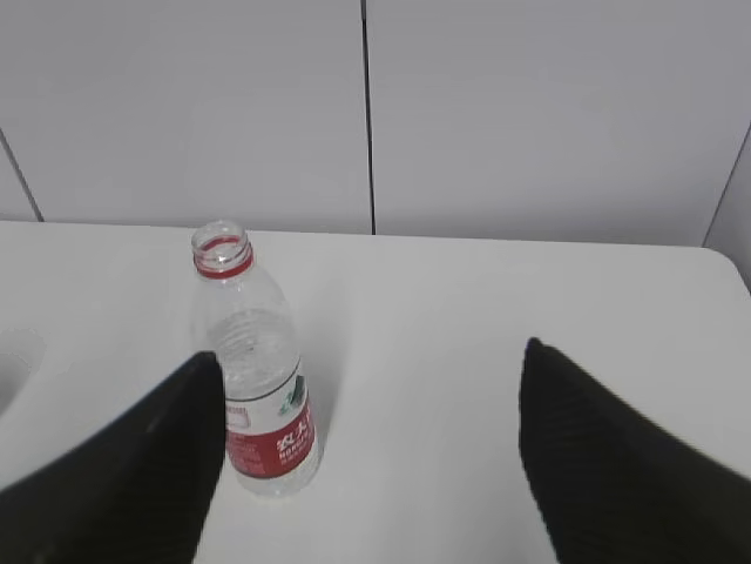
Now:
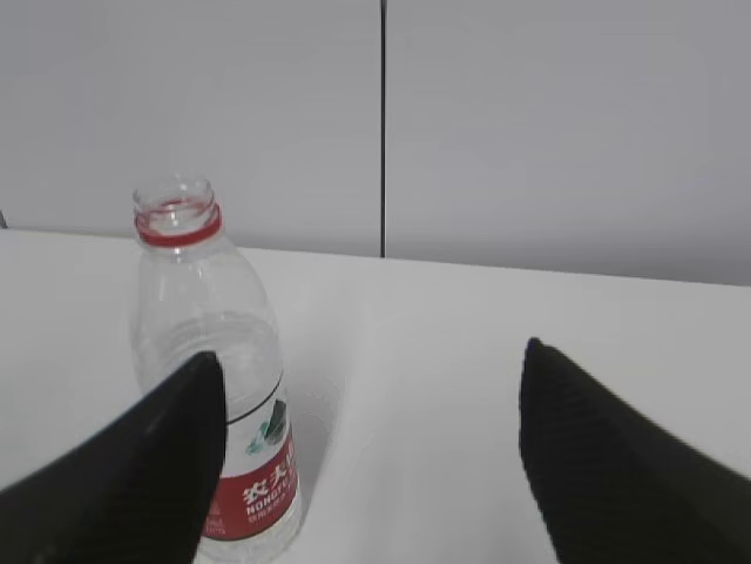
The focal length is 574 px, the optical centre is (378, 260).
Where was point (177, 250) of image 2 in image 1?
[224, 281]
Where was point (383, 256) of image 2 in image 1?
[373, 233]
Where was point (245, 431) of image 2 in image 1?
[277, 400]
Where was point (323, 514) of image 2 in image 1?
[334, 454]
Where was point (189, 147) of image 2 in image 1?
[197, 146]
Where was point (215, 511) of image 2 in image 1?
[256, 458]
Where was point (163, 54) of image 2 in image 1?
[170, 68]
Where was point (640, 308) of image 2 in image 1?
[591, 273]
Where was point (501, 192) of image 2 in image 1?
[473, 176]
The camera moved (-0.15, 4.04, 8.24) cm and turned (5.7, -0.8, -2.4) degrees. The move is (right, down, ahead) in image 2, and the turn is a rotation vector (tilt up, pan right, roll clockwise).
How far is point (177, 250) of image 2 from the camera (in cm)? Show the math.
In image 1: (224, 281)
Lens distortion: small
Without the rotation = (224, 281) rotated by (-5.7, 0.8, 2.4) degrees = (229, 332)
Parallax in y = 332 - 250 = 82 px
Pixels from centre = 332 - 260 = 72 px
Depth = (focal length * move down - pixels from centre * move ahead) / parallax = (574 * 4.04 - 72 * 8.24) / 82 = (2318.96 - 593.28) / 82 = 1725.68 / 82 = 21.0 cm
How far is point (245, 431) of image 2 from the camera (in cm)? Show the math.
In image 1: (277, 400)
Lens distortion: small
Without the rotation = (277, 400) rotated by (-5.7, 0.8, 2.4) degrees = (275, 457)
Parallax in x = 275 - 245 = 30 px
Pixels from centre = 275 - 378 = -103 px
Depth = (focal length * move right - pixels from centre * move ahead) / parallax = (574 * (-0.15) - (-103) * 8.24) / 30 = (-86.1 - (-848.72)) / 30 = 762.62 / 30 = 25.4 cm
